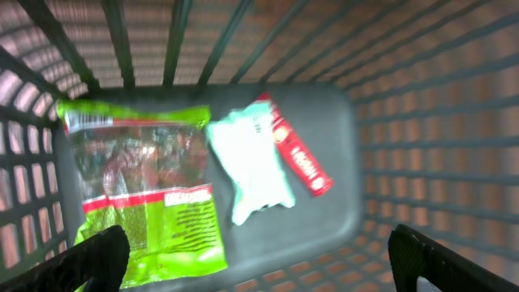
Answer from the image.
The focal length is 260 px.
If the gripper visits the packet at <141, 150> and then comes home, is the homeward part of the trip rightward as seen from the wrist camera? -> yes
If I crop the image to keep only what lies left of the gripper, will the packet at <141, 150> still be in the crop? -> yes
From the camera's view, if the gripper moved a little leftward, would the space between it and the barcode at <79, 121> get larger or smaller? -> smaller
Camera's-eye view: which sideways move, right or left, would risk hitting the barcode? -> left
